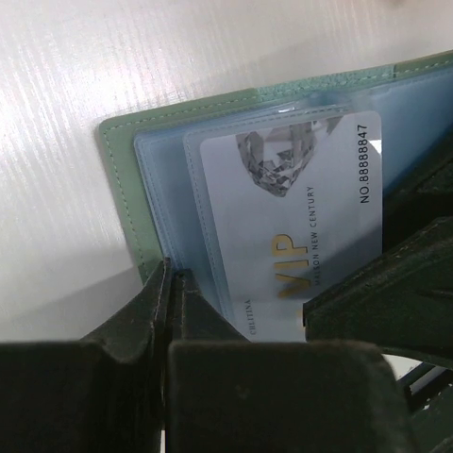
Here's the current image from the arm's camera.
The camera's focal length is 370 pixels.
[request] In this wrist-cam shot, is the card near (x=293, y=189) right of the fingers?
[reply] Yes.
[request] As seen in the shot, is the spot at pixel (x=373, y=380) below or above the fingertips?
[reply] Below.
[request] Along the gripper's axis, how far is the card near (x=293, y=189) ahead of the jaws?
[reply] 11 millimeters.
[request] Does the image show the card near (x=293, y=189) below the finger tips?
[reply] No.
